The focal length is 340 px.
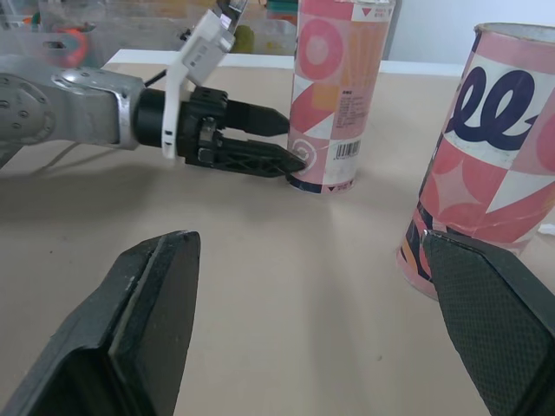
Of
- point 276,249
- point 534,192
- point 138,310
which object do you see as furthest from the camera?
point 276,249

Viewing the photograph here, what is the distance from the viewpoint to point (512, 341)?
2.53 inches

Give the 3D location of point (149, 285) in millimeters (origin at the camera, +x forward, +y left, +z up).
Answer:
(65, 25, -15)

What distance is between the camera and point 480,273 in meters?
0.075

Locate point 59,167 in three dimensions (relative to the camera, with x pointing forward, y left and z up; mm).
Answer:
(315, 203, 38)

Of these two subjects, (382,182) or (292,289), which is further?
(382,182)

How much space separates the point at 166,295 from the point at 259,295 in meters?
0.150

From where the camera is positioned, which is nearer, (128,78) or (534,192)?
(534,192)

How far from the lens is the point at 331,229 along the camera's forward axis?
27.0cm

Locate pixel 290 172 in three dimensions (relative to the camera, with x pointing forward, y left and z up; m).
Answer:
(0.296, -0.011, 0.031)

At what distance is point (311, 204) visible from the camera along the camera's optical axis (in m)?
0.295

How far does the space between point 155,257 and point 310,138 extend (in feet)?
0.723

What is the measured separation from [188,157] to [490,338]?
253 millimetres

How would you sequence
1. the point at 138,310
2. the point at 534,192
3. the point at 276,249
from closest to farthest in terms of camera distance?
the point at 138,310
the point at 534,192
the point at 276,249

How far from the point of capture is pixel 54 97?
0.248m

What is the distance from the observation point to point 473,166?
0.169 m

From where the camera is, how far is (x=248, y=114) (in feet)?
1.061

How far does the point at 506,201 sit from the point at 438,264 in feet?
0.333

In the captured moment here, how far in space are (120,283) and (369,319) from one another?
0.172 meters

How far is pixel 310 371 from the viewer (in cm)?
17.7

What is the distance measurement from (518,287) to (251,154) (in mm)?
232

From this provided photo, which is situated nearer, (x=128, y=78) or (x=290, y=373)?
(x=290, y=373)

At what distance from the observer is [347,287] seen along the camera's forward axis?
0.735 feet
